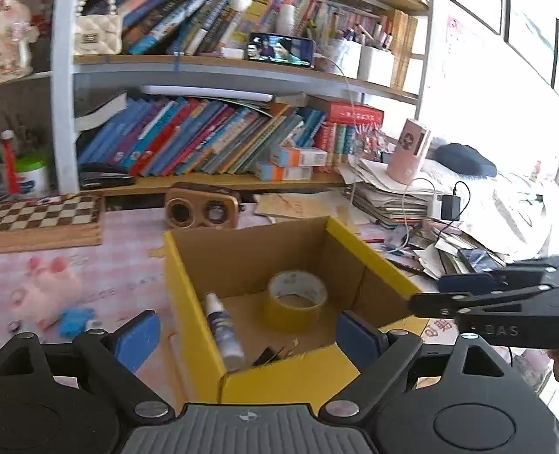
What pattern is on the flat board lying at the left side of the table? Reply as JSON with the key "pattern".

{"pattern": "checkered"}

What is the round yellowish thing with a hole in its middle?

A roll of tape

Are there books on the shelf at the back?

Yes, there are many.

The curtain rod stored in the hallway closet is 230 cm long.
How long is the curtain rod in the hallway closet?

The curtain rod is 230 cm long.

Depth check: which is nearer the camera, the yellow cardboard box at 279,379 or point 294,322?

The yellow cardboard box at 279,379

